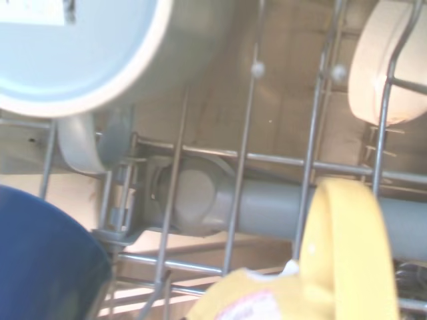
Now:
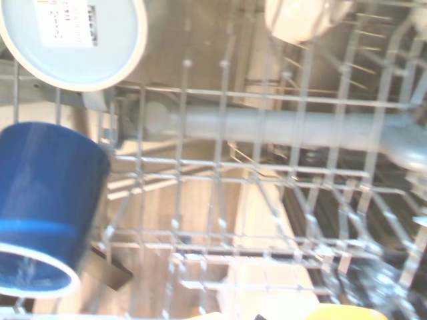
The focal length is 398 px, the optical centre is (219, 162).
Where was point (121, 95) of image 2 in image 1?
[144, 156]
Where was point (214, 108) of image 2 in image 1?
[289, 188]
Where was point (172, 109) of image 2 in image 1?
[222, 184]
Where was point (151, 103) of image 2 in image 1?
[188, 172]
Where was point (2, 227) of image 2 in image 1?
out of view
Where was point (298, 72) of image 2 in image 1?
[383, 164]
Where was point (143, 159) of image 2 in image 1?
[168, 262]
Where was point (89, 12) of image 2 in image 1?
out of view
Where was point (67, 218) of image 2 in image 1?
out of view
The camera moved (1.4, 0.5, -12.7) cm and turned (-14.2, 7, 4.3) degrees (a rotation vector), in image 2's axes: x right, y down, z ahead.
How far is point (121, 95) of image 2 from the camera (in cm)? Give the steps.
In image 1: (144, 156)
Lens distortion: small
Corrected for the turn = (144, 156) rotated by (14.2, -7, -4.3) degrees = (84, 61)
Parallax in x = 84 − 121 = -37 px
Pixels from centre = 84 − 219 = -135 px
Depth = (focal length × move right − pixels from centre × move ahead) ÷ parallax = (398 × 1.4 − (-135) × (-12.7)) ÷ (-37) = (557.2 − 1714.5) ÷ (-37) = -1157.3 ÷ (-37) = 31.3 cm
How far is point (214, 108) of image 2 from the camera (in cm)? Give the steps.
In image 1: (289, 188)
Lens distortion: small
Corrected for the turn = (289, 188) rotated by (14.2, -7, -4.3) degrees = (238, 85)
Parallax in x = 238 − 214 = 24 px
Pixels from centre = 238 − 219 = 19 px
Depth = (focal length × move right − pixels from centre × move ahead) ÷ parallax = (398 × 1.4 − 19 × (-12.7)) ÷ 24 = (557.2 − (-241.3)) ÷ 24 = 798.5 ÷ 24 = 33.3 cm
